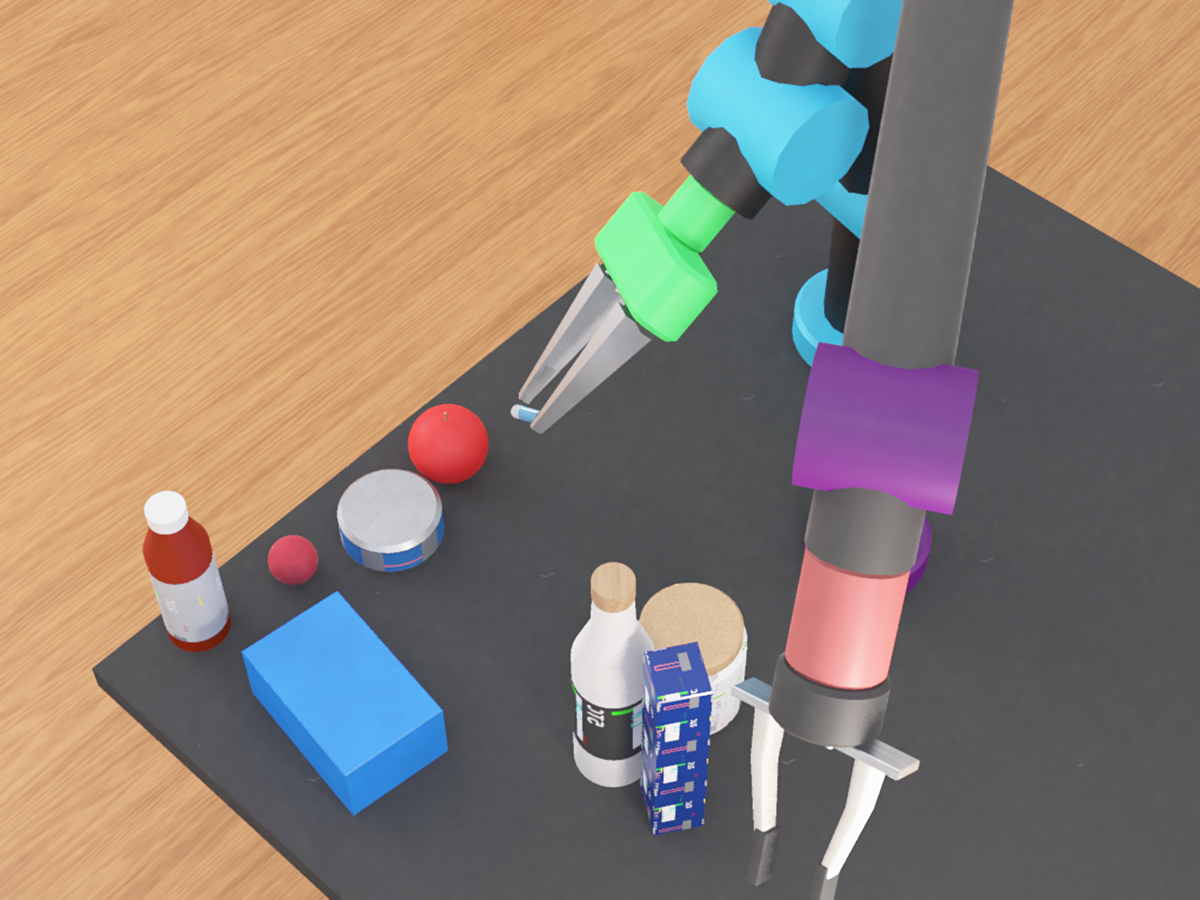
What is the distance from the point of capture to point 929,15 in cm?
107.2

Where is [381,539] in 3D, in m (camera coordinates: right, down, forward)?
(-0.175, 0.072, 1.629)

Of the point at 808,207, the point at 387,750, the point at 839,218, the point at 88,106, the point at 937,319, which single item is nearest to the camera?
the point at 937,319

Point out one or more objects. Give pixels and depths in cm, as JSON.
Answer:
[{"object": "battery", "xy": [524, 413], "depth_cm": 155.6}, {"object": "can", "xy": [390, 520], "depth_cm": 164.0}]

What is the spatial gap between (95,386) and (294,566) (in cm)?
110.7

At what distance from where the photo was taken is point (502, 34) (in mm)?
3051

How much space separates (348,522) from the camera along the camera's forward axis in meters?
1.64

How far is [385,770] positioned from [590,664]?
0.20 metres

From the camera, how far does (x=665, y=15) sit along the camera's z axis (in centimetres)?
307.6

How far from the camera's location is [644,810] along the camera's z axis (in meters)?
1.52

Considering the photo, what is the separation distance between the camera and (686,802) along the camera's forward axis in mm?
1474

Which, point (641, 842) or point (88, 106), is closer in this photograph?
point (641, 842)

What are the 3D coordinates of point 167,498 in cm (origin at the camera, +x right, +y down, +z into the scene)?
(-32.0, 3.6, 150.1)

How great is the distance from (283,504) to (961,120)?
1.58 meters

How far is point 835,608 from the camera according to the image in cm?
105.4

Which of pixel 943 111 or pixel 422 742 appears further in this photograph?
pixel 422 742

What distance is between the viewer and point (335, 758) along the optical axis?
1476 millimetres

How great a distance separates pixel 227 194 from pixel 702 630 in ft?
5.10
